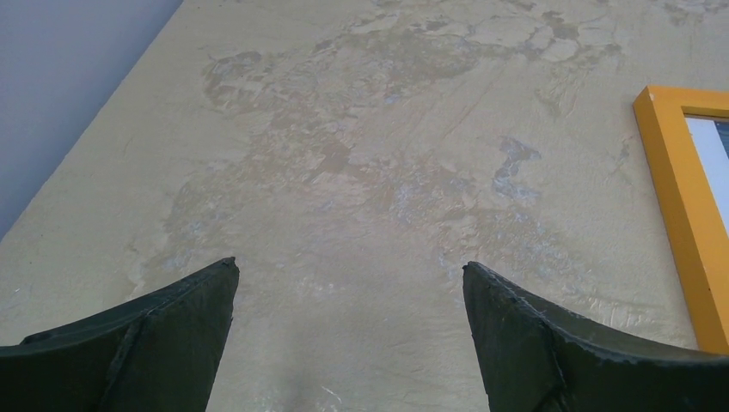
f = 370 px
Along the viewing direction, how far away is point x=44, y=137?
~28.6 centimeters
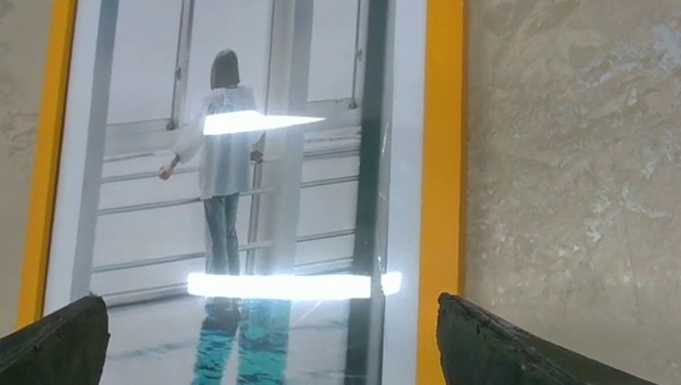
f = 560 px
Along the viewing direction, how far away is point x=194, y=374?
~35.7 centimeters
